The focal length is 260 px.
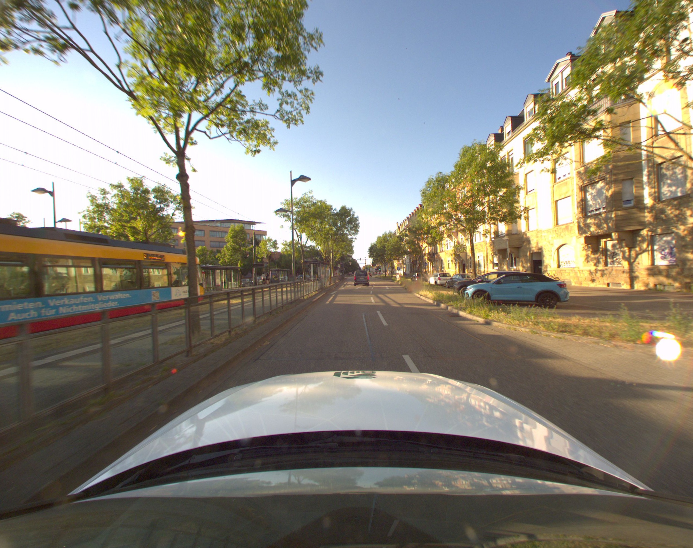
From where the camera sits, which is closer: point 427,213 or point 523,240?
point 427,213

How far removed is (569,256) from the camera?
20797mm

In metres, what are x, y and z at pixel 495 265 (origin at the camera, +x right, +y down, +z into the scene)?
(17.62, -0.87, 31.80)

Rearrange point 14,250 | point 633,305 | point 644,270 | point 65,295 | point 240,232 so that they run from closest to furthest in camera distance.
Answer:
point 14,250 → point 65,295 → point 633,305 → point 644,270 → point 240,232

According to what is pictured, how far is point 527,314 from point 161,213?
2120 cm

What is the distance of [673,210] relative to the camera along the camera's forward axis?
13.8 metres

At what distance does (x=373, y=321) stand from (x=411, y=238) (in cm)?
2464

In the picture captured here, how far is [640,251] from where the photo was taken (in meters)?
15.5

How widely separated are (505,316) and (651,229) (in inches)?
594

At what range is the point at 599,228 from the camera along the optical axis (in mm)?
16959

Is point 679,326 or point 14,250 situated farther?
point 14,250

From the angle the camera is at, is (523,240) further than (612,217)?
Yes

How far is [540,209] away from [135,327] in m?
29.5

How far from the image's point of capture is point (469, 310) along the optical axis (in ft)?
30.0

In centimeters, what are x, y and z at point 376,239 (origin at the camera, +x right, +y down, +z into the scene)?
(665, -866, 6892)

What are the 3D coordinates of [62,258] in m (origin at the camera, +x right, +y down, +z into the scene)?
(-9.15, -0.42, 8.21)

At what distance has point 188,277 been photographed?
5.51 meters

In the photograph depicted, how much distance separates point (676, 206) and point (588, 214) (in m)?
4.07

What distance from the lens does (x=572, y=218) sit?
67.1 feet

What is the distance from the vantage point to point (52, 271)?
312 inches

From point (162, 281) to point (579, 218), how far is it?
26.3 metres

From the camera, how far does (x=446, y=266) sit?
47626 millimetres

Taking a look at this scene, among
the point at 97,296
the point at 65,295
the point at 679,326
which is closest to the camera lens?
the point at 679,326
